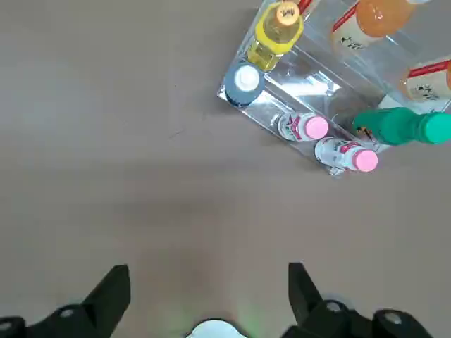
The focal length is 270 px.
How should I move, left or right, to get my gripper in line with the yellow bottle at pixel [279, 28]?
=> Relative to my fingers, the yellow bottle at pixel [279, 28] is on my right.
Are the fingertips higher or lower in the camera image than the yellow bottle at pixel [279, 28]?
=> In the camera image, the fingertips appear lower than the yellow bottle at pixel [279, 28].
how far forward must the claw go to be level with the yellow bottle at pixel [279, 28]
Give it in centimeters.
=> The fingertips would come level with the yellow bottle at pixel [279, 28] after a forward move of 22.1 centimeters.
